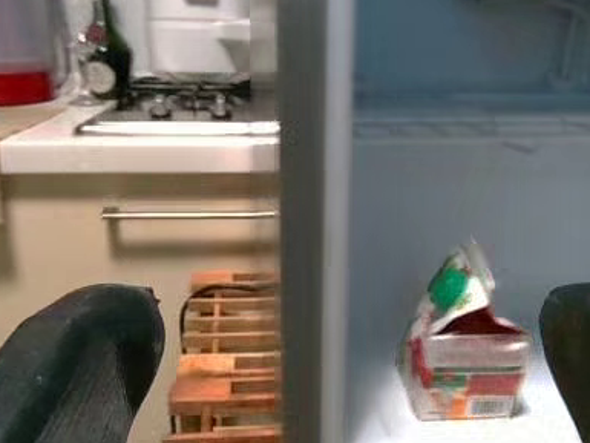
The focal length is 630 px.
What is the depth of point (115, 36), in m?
1.099
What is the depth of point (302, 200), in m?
0.319
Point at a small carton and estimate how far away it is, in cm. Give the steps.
Position in the image: (463, 357)
Edges: (464, 249), (464, 419)
Size in the image = 419 - 249 = 170 px
True size ≈ 11.7 cm
Distance from the camera = focal length × true size / size in the image = 630 × 11.7 / 170 = 43.4 cm
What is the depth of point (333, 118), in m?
0.306
